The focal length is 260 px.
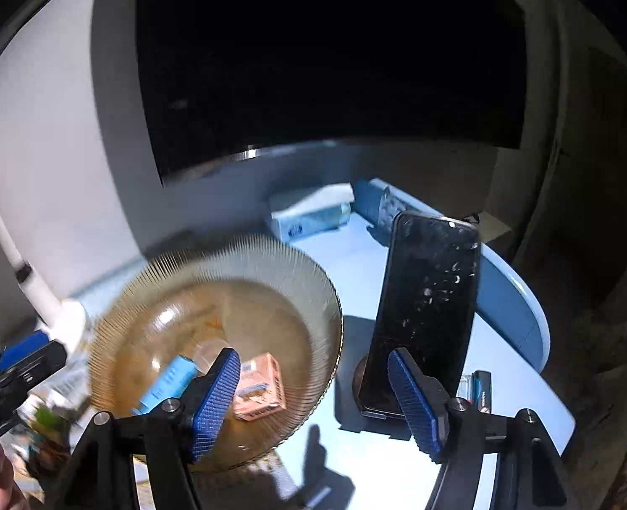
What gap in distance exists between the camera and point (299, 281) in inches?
11.80

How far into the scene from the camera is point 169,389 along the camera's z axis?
19.2 centimetres

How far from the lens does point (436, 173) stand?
2.157ft

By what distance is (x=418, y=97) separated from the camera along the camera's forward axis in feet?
1.194

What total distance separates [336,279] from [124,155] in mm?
378

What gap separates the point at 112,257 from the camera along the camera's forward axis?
360 millimetres

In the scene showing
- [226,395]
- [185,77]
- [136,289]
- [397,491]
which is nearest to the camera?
[226,395]

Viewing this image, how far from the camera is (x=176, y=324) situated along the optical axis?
0.966 feet

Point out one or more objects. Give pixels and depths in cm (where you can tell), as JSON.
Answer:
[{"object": "black phone", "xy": [427, 306], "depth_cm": 18.2}, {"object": "ribbed amber glass bowl", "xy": [309, 273]}, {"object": "dark screen", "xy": [330, 71], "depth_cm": 28.4}, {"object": "pale blue tabletop", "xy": [515, 386], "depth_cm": 20.5}, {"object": "tissue box", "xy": [309, 216], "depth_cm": 42.7}, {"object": "stick", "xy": [169, 384], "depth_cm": 19.5}]

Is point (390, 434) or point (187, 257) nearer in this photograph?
point (390, 434)

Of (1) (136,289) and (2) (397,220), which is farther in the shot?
(1) (136,289)

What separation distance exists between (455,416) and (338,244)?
38.1 centimetres

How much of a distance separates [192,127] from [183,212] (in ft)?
0.607

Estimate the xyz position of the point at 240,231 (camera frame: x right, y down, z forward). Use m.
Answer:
(-0.137, -0.046, 0.471)

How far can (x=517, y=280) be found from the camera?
0.803ft

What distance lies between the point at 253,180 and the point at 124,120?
248 mm

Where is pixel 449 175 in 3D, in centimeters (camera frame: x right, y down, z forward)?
(40.9, -25.3, 68.7)

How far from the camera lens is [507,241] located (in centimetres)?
86.3
